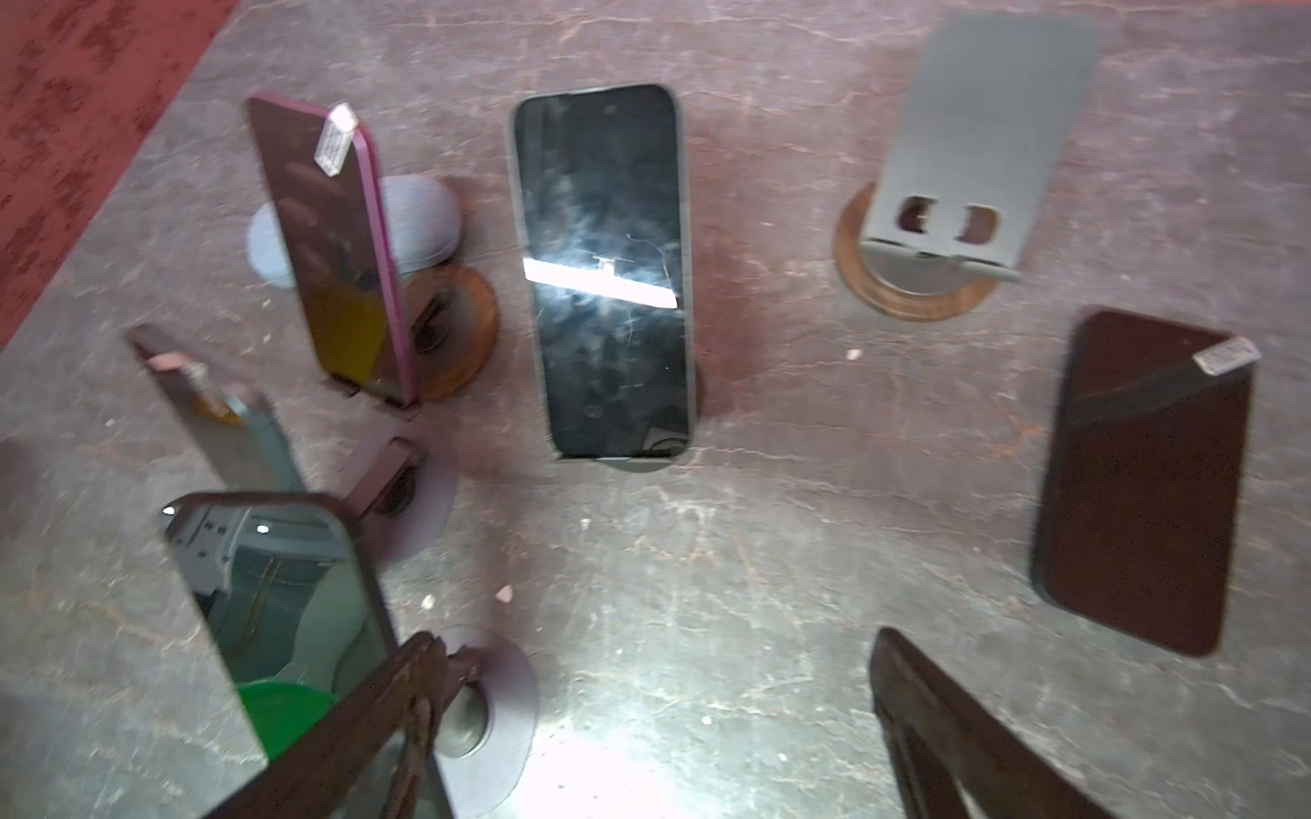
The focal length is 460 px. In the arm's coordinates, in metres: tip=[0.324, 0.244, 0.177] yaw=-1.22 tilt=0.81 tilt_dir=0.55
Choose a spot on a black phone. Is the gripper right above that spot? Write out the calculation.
Black phone: at (1149, 436)
Going straight down, the gripper lands at: (706, 600)
Gap right in the image: about 0.221 m
Gap up in the image: about 0.071 m
Image right, in the arm's axes = (cos(yaw), sin(yaw)) = (cos(-1.22), sin(-1.22)) = (0.344, -0.939)
Image up, in the arm's axes = (-sin(yaw), cos(yaw)) = (0.939, 0.344)
Move = gap right * image right + gap up * image up = 0.221 * (0.344, -0.939) + 0.071 * (0.939, 0.344) = (0.143, -0.183) m
New position = tip + move = (0.324, 0.244) + (0.143, -0.183) = (0.467, 0.061) m
Distance to move = sqrt(0.143^2 + (-0.183)^2) = 0.232 m
Lined up (within 0.02 m)? 0.232 >= 0.02, so no
